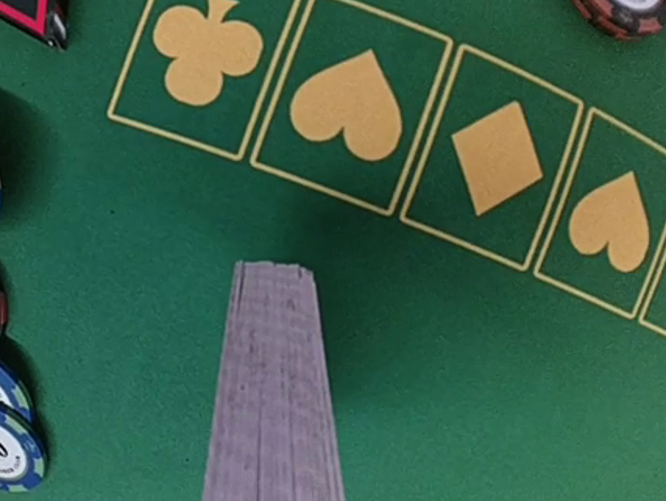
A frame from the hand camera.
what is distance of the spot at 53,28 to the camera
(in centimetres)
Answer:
Approximately 13.4 centimetres.
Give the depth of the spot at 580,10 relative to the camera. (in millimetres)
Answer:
About 146 millimetres from the camera.
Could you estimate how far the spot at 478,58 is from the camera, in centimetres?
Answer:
That's 14.8 centimetres.
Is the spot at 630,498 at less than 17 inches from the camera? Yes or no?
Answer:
Yes
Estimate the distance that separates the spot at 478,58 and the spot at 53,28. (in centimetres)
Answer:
The distance is about 12.5 centimetres.
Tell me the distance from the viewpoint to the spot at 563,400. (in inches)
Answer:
About 6.4 inches.
